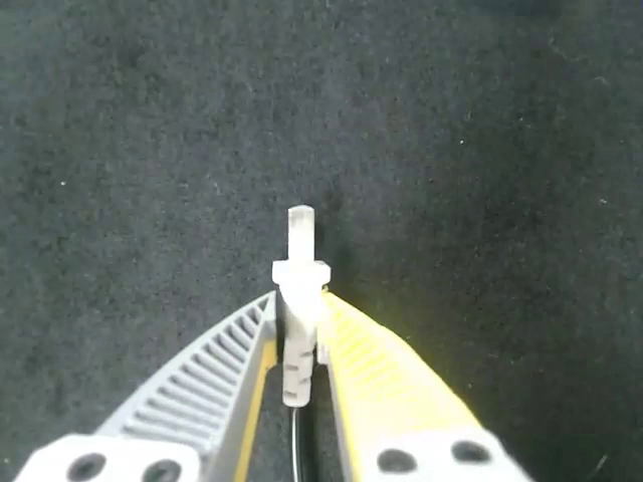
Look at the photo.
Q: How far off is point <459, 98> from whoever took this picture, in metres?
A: 0.144 metres or so.
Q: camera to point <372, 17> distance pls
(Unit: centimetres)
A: That's 14.6 centimetres.
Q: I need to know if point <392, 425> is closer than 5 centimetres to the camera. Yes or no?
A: No
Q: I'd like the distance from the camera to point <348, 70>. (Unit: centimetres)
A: That's 14.5 centimetres.
